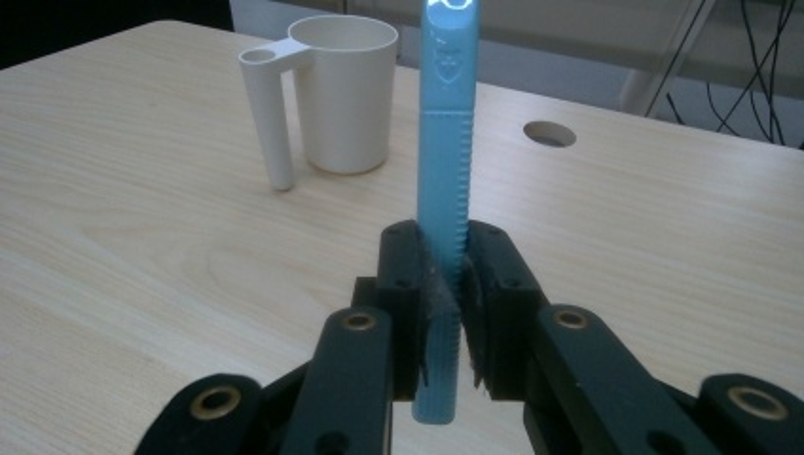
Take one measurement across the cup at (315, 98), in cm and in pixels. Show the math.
Actual size ≈ 9.5 cm
Endpoints: (253, 113), (391, 82)
Apparent size = √((391 - 253)² + (113 - 82)²) = 141 px
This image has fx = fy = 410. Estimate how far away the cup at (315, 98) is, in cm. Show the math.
Distance = focal length × actual size / apparent size = 410 × 9.5 / 141 = 27.6 cm
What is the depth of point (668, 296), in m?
0.25
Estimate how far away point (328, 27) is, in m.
0.31
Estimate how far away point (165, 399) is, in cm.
18.8
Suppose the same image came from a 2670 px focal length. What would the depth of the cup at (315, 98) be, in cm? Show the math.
Distance = focal length × actual size / apparent size = 2670 × 9.5 / 141 = 179.9 cm
